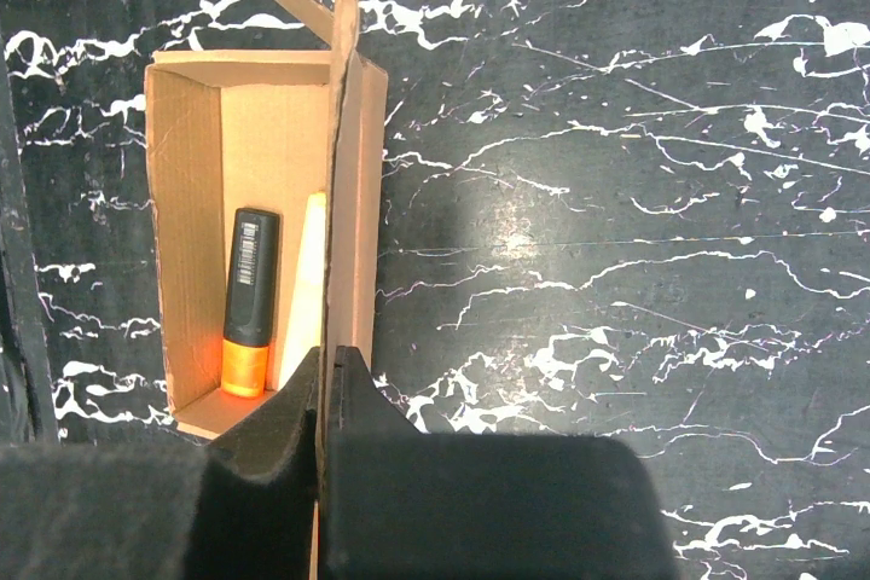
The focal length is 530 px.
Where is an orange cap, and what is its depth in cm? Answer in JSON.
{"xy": [243, 377], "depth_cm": 28.5}
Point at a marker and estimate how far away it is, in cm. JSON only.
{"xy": [257, 224], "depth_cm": 26.8}
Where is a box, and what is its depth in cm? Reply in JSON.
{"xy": [264, 117], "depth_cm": 26.3}
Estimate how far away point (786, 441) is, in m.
0.27
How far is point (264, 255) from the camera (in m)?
0.27
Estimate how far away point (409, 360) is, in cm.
29.8
